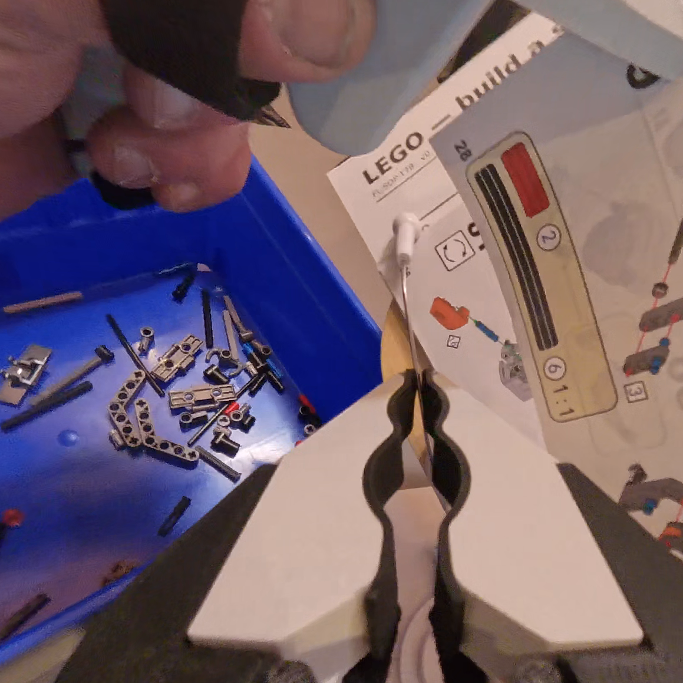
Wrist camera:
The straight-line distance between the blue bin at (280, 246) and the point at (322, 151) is nine inches.
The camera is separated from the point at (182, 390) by twelve inches.
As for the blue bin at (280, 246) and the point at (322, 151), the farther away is the point at (322, 151).
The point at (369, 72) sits four inches from the camera.
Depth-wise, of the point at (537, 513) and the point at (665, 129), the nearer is the point at (537, 513).
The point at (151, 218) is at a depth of thirteen inches.
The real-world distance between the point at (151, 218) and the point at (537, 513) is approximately twelve inches.
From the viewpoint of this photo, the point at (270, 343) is fourteen inches away.
